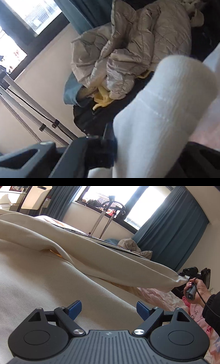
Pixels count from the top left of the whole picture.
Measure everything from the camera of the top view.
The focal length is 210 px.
real distance the point at <32, 134> to the point at <33, 70> (feet):
2
the point at <35, 27>/the point at <71, 13> farther from lens:
point at <35, 27>
line length the point at <104, 108> to the point at <52, 111> (feet):
2
more distant of the point at <26, 139> / the point at <32, 134>:
point at <26, 139>
